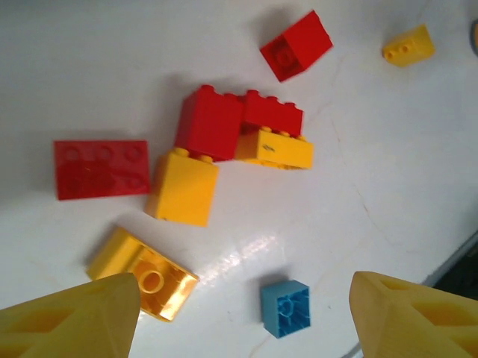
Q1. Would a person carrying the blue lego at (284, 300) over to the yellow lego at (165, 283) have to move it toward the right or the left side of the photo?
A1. Left.

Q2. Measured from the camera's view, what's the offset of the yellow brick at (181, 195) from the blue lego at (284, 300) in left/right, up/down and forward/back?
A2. Left 6.8 centimeters, up 8.4 centimeters and back 5.7 centimeters.

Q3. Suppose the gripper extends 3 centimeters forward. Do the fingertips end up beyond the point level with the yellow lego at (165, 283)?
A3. No.

